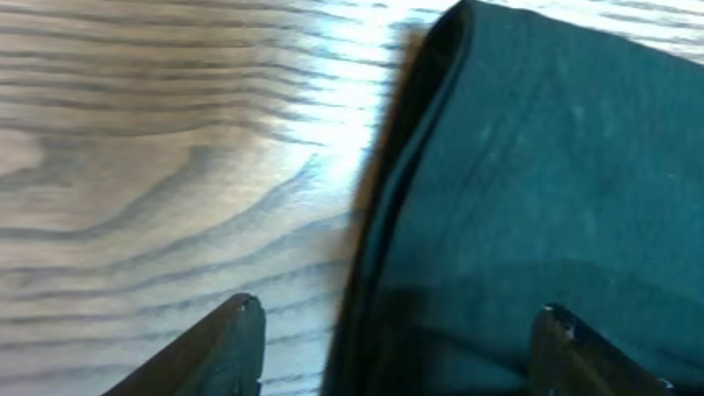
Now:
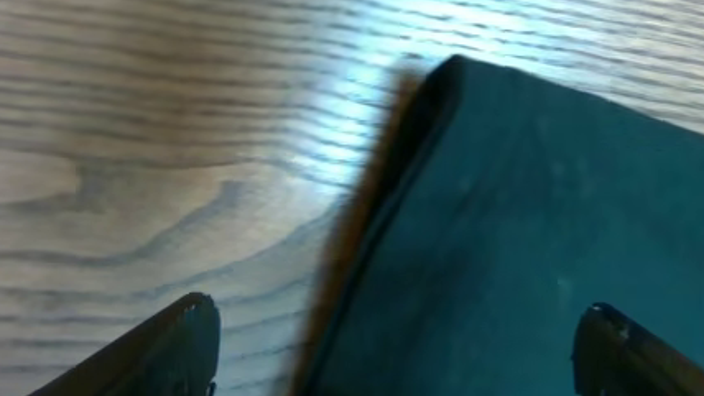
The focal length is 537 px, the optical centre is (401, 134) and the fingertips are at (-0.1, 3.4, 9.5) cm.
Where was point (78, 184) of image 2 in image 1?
[41, 158]
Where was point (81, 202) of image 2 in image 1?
[46, 176]
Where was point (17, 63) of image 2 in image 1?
out of view
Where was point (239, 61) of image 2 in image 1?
[197, 21]
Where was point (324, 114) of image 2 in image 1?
[290, 70]
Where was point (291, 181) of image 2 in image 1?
[261, 142]
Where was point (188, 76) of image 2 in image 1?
[145, 39]
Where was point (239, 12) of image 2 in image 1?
out of view
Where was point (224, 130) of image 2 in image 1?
[187, 94]
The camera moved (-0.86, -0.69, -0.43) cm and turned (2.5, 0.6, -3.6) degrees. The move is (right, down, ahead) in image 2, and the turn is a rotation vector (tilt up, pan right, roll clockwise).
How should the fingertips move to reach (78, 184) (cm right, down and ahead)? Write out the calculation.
Same point in image 1: (41, 158)
Lens distortion: small
With the camera's turn undone = (41, 158) rotated by (-2.5, -0.6, 3.6) degrees = (31, 159)
Disparity in x = 31 − 78 = -47 px
Pixels from centre = 31 − 401 = -370 px
Depth = (focal length × move right − pixels from centre × move ahead) ÷ disparity = (537 × (-0.86) − (-370) × (-0.43)) ÷ (-47) = (-461.82 − 159.1) ÷ (-47) = -620.92 ÷ (-47) = 13.2 cm
Right of the camera = (x − centre x) × depth ÷ focal length = (78 − 401) × 13.2 ÷ 537 = -7.9 cm
Down from the camera = (y − centre y) × depth ÷ focal length = (184 − 134) × 13.2 ÷ 537 = 1.2 cm
From the fingertips = (right, down, depth) − fingertips = (-7.9, 1.2, 13.2) − (-0.1, 3.4, 9.5) = (-7.8, -2.2, 3.7) cm
Is that point where the fingertips would close? no
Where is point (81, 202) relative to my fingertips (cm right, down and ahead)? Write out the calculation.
Same point in image 1: (46, 176)
Lens distortion: small
With the camera's turn undone = (46, 176) rotated by (-2.5, -0.6, 3.6) degrees = (34, 177)
Disparity in x = 34 − 81 = -47 px
Pixels from centre = 34 − 401 = -367 px
Depth = (focal length × move right − pixels from centre × move ahead) ÷ disparity = (537 × (-0.86) − (-367) × (-0.43)) ÷ (-47) = (-461.82 − 157.81) ÷ (-47) = -619.63 ÷ (-47) = 13.2 cm
Right of the camera = (x − centre x) × depth ÷ focal length = (81 − 401) × 13.2 ÷ 537 = -7.9 cm
Down from the camera = (y − centre y) × depth ÷ focal length = (202 − 134) × 13.2 ÷ 537 = 1.7 cm
From the fingertips = (right, down, depth) − fingertips = (-7.9, 1.7, 13.2) − (-0.1, 3.4, 9.5) = (-7.8, -1.7, 3.7) cm
Is that point where the fingertips would close? no
